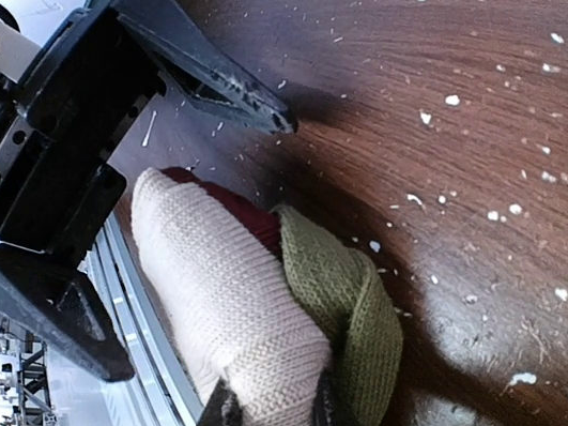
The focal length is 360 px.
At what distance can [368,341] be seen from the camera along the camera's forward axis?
85 mm

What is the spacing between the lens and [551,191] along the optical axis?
69 millimetres

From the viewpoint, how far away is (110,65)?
12.2 cm

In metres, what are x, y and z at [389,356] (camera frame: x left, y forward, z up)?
(-0.027, 0.086, -0.037)

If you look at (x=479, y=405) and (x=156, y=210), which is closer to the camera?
(x=479, y=405)

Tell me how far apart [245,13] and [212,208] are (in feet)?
0.50

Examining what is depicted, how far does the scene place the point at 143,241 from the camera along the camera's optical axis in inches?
3.83

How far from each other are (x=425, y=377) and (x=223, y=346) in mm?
54

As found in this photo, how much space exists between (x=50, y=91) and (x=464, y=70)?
0.14 m

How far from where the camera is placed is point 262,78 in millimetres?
167

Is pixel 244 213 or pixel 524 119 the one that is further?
pixel 244 213

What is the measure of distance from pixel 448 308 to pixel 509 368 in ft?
0.07

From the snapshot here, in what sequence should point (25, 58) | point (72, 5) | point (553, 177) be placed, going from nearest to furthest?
point (553, 177), point (25, 58), point (72, 5)

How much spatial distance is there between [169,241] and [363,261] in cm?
5.3

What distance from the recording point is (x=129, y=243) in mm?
274

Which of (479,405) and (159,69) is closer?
(479,405)

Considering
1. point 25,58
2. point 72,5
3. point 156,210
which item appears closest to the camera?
point 156,210

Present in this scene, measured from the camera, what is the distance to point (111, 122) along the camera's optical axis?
145mm

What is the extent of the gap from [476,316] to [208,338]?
6.5 cm

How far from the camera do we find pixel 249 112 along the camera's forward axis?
118 millimetres

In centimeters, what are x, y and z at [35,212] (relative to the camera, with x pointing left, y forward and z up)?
(10.7, 13.2, -0.1)

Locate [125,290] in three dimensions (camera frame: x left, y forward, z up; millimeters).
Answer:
(126, 267, -63)

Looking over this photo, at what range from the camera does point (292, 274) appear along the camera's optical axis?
0.293ft
